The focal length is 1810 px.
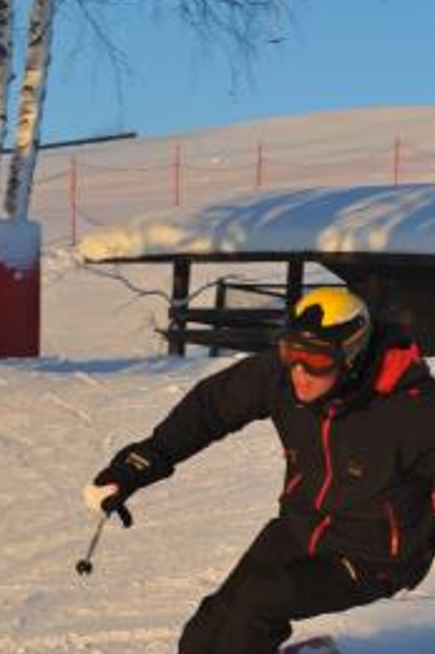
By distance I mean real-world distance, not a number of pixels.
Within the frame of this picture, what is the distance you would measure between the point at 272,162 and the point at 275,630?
1549 inches

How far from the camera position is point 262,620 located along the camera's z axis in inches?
221

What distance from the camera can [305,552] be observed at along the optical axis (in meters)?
5.65

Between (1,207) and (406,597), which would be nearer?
(406,597)

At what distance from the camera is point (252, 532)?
31.9 feet

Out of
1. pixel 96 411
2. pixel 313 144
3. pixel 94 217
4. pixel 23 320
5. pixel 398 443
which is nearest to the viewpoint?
pixel 398 443

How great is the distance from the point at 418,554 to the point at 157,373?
10.5 metres

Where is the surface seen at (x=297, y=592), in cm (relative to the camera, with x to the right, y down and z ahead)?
(25, 82, 558)

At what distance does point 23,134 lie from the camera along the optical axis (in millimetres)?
17051

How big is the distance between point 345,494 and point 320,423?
9.1 inches

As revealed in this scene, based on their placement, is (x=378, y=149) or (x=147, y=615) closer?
(x=147, y=615)

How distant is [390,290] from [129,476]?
684 inches

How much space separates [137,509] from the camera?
10.5 metres

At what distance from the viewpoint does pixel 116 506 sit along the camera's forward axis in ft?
19.6

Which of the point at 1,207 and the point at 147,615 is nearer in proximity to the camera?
the point at 147,615

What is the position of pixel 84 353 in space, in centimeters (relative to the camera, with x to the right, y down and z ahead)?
(-207, 41, 2828)

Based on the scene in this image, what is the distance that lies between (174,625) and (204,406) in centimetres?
186

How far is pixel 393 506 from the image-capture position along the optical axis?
555 centimetres

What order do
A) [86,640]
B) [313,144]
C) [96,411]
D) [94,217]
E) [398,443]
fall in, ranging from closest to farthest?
1. [398,443]
2. [86,640]
3. [96,411]
4. [94,217]
5. [313,144]

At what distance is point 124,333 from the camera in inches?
1191

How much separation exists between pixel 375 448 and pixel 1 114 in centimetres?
1197

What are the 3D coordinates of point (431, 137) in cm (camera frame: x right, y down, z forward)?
(553, -490, 4726)

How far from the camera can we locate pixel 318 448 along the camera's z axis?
18.4 feet
